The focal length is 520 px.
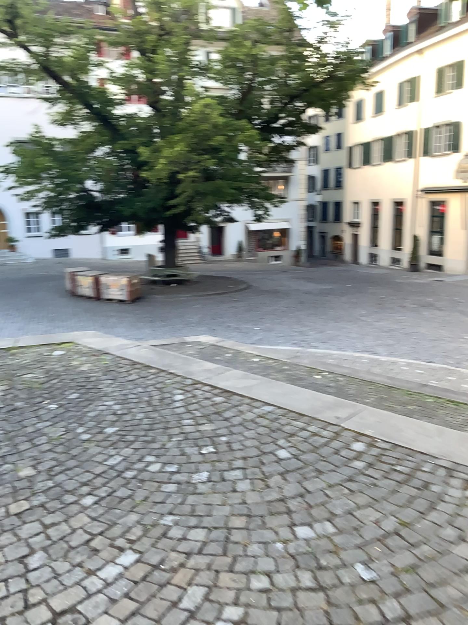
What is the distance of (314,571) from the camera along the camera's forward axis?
5.87 feet

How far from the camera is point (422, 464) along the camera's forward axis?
2.50 m

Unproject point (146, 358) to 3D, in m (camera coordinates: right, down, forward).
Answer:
(-0.71, 0.44, 4.23)

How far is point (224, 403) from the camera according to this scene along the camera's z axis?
3322mm

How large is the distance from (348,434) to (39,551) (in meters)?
1.63

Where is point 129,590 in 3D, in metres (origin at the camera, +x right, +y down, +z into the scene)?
(-0.35, 0.95, 1.73)

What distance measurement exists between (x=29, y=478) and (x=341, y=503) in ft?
4.84

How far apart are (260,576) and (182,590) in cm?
27

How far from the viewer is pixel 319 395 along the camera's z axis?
11.1 feet

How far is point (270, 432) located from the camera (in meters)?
2.89

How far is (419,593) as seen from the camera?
1.66m

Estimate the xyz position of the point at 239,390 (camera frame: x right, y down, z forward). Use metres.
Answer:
(0.04, 0.57, 3.46)

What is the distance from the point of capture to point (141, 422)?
3.08 metres

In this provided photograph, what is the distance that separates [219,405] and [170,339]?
1717mm

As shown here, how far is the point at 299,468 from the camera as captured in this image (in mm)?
2496

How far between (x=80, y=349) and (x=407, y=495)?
322 cm

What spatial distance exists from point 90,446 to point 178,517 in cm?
86

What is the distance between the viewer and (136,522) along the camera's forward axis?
2.12 meters
